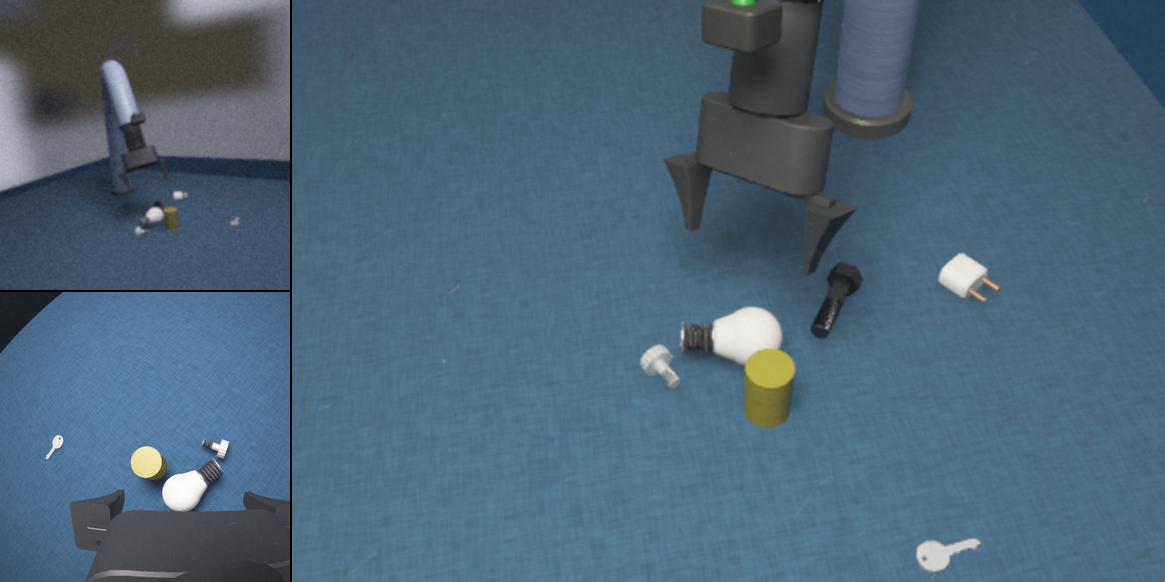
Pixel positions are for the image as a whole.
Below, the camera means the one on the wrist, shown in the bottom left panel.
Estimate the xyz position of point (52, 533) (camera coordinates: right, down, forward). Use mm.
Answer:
(-152, 154, 302)

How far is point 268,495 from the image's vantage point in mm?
246

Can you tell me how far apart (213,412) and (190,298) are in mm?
246

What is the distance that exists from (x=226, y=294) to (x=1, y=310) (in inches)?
20.24

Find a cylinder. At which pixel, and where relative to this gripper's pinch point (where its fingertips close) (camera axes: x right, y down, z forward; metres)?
(148, 464), offset (-0.028, -0.019, 0.078)

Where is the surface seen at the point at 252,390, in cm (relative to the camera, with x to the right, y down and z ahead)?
(15.8, -6.9, 28.5)

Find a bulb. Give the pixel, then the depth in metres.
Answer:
[190,487], 0.232 metres

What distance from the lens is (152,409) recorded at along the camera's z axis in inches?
12.30

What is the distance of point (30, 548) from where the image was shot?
304mm

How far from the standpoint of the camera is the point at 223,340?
1.037ft

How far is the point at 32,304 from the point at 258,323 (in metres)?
0.53

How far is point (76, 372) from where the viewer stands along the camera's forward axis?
365 mm

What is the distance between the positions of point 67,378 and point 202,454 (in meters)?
0.27

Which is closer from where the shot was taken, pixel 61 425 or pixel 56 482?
pixel 56 482

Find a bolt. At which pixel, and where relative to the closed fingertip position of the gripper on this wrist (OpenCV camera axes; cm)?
(217, 447), offset (6.0, -3.5, 9.8)

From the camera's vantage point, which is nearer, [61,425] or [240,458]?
[240,458]

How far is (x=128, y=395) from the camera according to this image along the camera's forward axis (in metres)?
0.33

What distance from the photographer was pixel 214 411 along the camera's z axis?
0.954ft

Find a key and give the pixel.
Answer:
(55, 445)

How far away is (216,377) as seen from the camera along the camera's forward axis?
303mm
